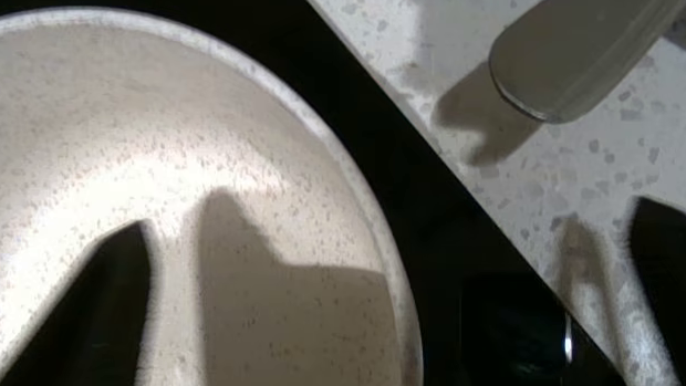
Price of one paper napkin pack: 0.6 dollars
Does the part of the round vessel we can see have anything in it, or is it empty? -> Empty, apart from shadows
How far into the scene is the surface at (x=79, y=29), counting from the camera? -> About 4.7 inches
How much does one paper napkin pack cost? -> 0.6 dollars
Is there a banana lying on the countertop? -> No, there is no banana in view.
Please report the distance between the lens and the point located at (x=605, y=29). -> About 4.7 inches
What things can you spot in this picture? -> There is a speckled cream round vessel, a glossy black surface, a speckled pale countertop, a greyish object with a rounded end, and dark gripper fingers.
What is the distance between the point located at (x=605, y=29) and the surface at (x=137, y=59), measured point to point? -> About 3.0 inches
